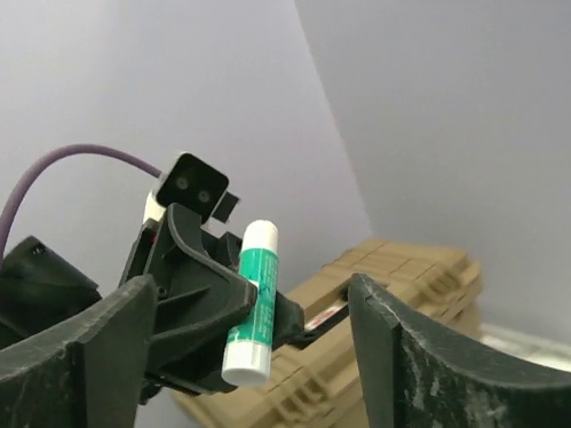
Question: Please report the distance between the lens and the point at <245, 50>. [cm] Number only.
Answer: 81.4

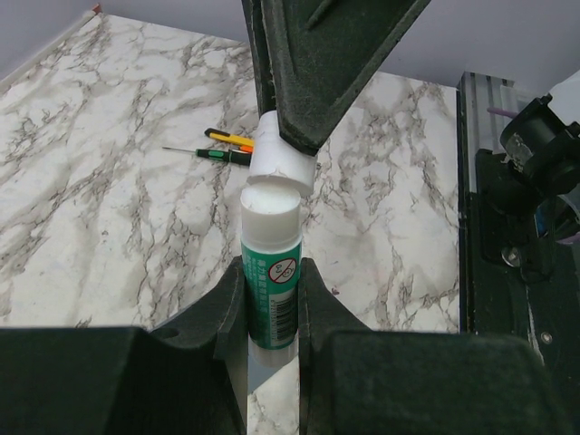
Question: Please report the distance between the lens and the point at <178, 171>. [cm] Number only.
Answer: 47.9

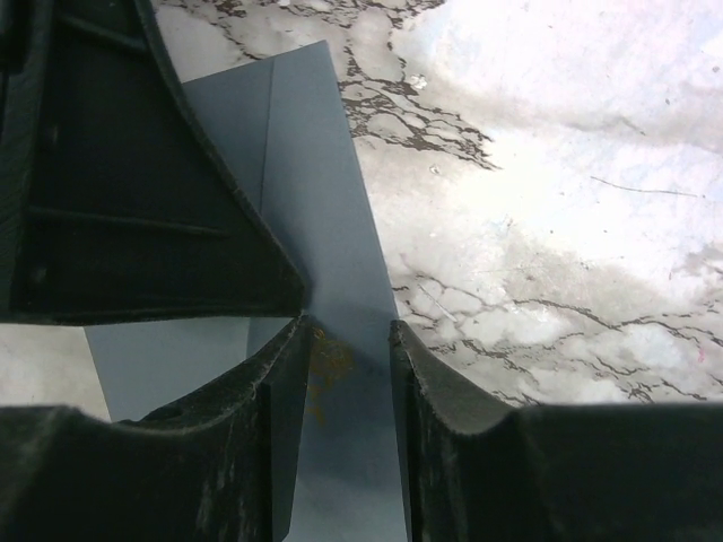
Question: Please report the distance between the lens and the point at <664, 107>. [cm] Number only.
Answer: 14.5

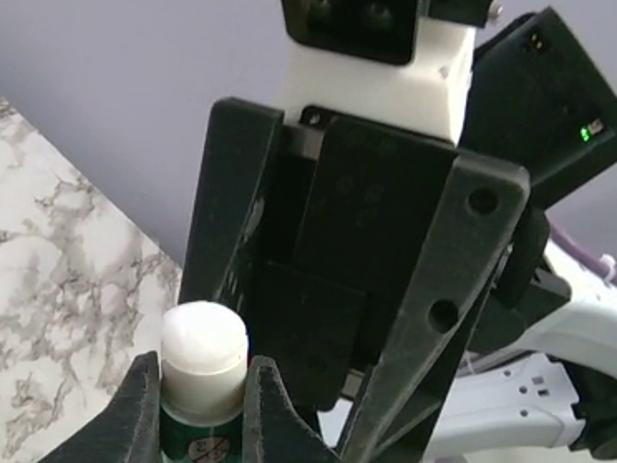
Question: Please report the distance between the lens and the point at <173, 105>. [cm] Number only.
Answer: 67.5

